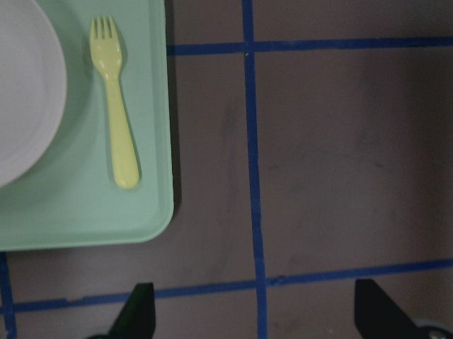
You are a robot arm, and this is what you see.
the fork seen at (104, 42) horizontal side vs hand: Left
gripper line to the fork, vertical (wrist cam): Up by 16 centimetres
